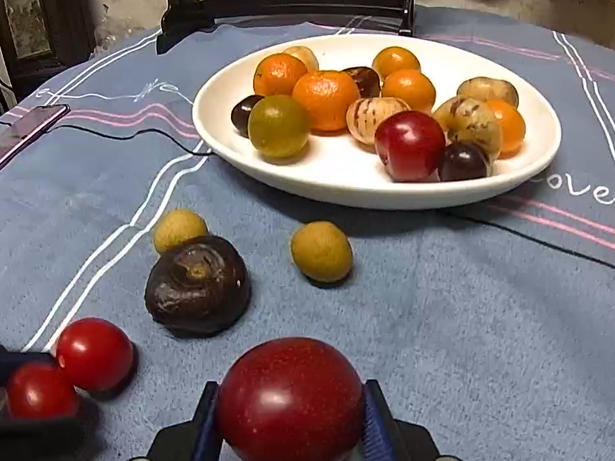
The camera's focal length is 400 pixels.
Prompt: What distance separates the dark brown fruit seen at column 196, row 293 from the camera?
Response: Around 6.2 inches.

Prompt: From this photo, how wide is the dark brown fruit seen at column 196, row 293?
Response: Around 1.8 inches.

Prompt: How much distance lies between the dark purple fruit seen at column 464, row 160 and the dark brown fruit seen at column 196, row 293, point to point?
Response: Around 5.5 inches.

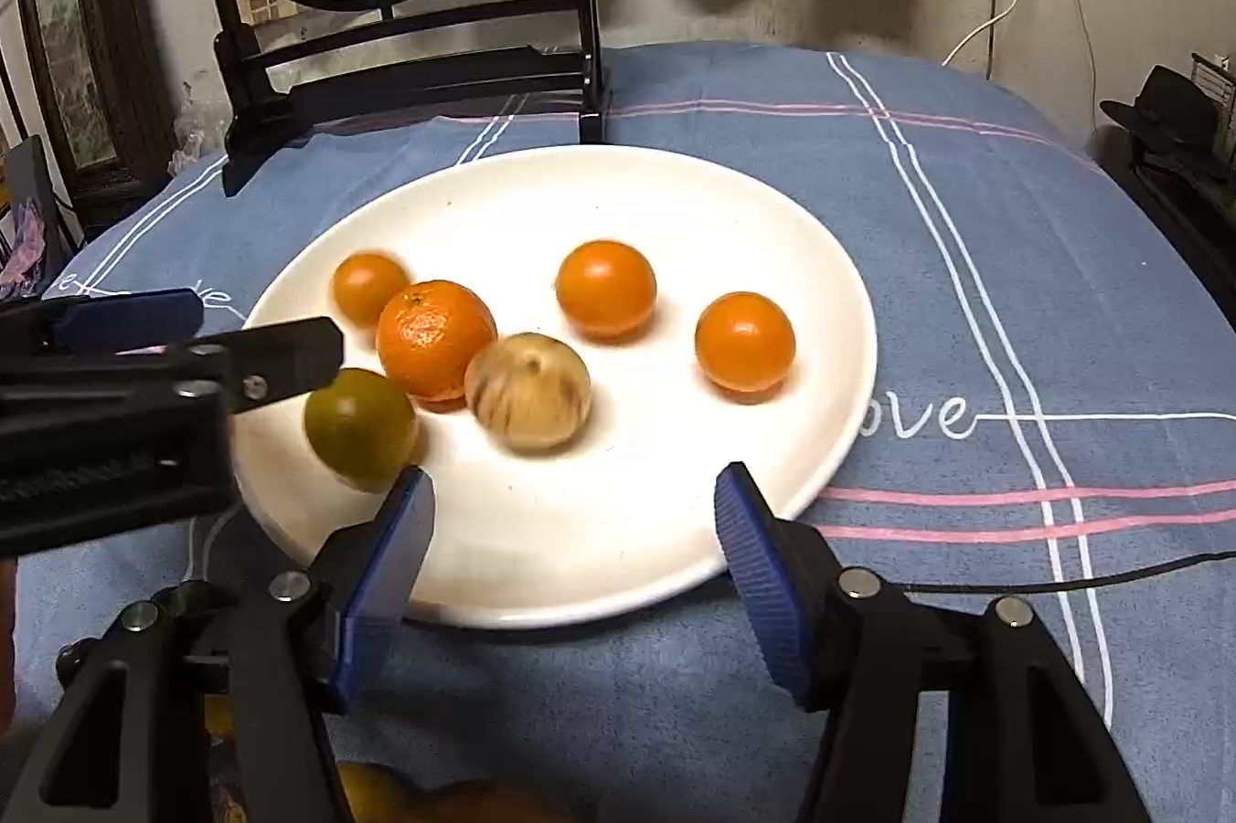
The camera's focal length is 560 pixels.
Prompt: What distance separates the tan fruit seen at column 527, row 388 from the camera?
Response: Around 6.7 inches.

Prompt: From this photo, how wide is the tan fruit seen at column 527, row 388?
Response: Around 1.5 inches.

Prompt: How much distance lies between the white plate seen at column 602, row 528 and the smooth orange fruit seen at column 608, row 281, point to point?
Response: Around 3.5 inches.

